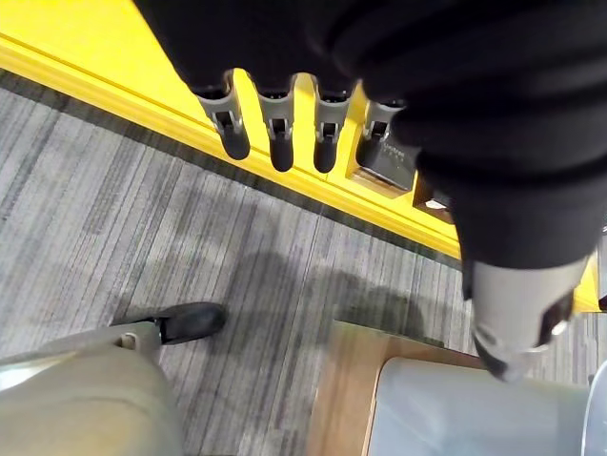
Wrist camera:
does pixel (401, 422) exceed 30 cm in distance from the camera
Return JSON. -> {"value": true}
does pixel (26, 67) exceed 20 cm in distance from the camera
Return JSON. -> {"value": true}
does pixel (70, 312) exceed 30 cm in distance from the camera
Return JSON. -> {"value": true}
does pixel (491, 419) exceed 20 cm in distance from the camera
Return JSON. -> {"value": true}
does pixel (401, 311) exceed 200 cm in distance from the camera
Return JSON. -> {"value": false}
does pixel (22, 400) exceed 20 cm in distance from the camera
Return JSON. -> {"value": false}
